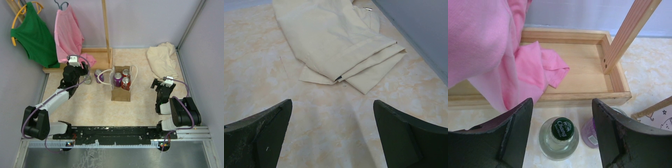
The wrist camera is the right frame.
> Find the true width of the green cap located at 559,134.
The green cap located at 559,134 is roughly 2.6 cm across.
> How far off is the pink shirt located at 489,45 from whoever took this picture?
The pink shirt located at 489,45 has a depth from the camera of 8.2 cm.
